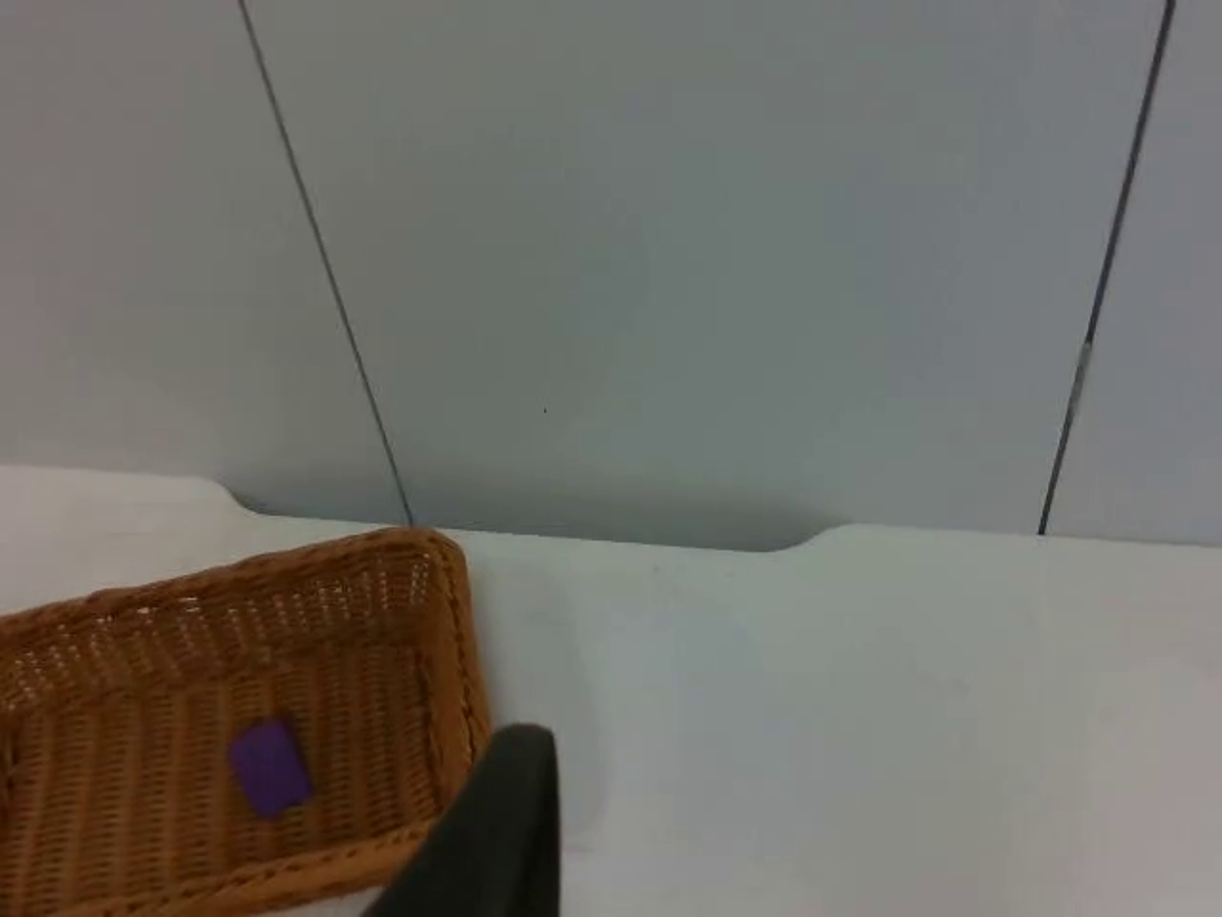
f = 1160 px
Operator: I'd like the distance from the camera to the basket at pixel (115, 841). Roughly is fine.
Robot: approximately 24 inches
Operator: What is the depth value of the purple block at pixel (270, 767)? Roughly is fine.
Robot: approximately 24 inches
